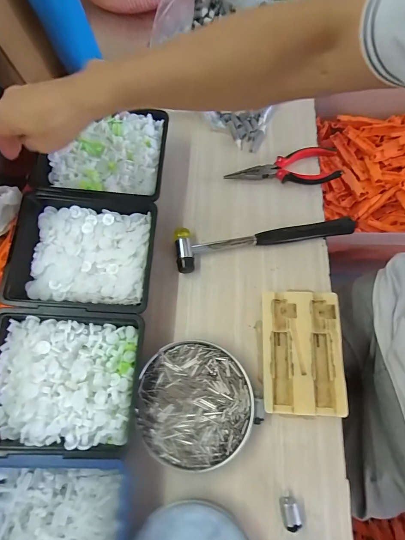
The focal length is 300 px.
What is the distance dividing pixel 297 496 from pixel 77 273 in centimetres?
35.1

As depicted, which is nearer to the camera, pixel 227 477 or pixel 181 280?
pixel 227 477

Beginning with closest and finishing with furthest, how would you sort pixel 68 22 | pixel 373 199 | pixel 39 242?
pixel 39 242, pixel 68 22, pixel 373 199

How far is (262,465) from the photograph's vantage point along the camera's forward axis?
337 mm

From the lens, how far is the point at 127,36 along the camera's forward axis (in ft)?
1.830

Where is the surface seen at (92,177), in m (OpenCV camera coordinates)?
(-0.147, -0.125, 0.408)

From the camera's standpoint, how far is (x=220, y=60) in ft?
0.839

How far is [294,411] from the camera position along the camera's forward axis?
1.102ft

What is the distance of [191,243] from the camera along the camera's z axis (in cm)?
40.8

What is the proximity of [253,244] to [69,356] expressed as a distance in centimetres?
26.1

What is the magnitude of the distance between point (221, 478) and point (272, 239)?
0.290 m

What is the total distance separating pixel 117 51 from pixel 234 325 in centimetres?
53.7

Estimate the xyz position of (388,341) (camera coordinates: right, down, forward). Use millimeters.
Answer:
(261, 101, 424)

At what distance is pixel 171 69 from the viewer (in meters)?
0.265

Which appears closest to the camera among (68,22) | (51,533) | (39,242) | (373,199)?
(51,533)

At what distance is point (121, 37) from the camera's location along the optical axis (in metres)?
0.555

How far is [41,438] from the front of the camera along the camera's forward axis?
0.996 feet

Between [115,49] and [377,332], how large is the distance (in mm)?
653

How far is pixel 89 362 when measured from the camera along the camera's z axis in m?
0.336

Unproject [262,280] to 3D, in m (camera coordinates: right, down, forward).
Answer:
(0.080, 0.013, 0.400)

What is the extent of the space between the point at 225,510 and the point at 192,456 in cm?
6.6

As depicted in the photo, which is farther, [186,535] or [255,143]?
[255,143]

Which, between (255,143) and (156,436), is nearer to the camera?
(156,436)
